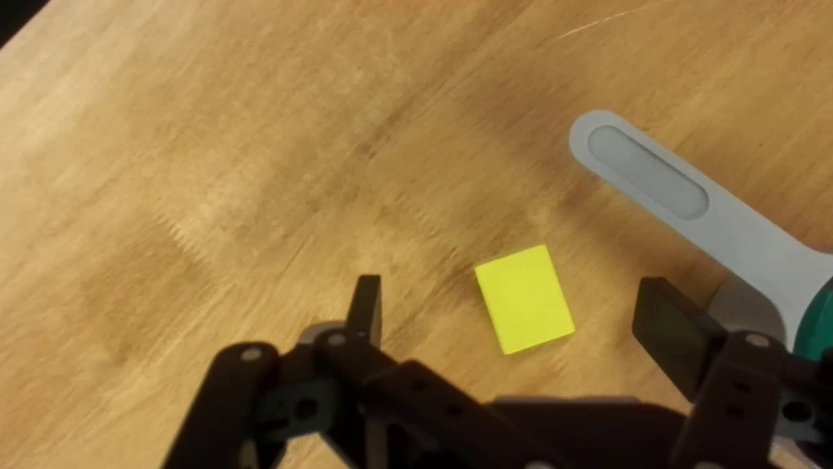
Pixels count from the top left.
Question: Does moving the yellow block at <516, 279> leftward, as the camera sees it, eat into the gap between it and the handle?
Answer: No.

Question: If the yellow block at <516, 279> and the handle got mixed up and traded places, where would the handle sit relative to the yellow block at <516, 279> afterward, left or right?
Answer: Left.

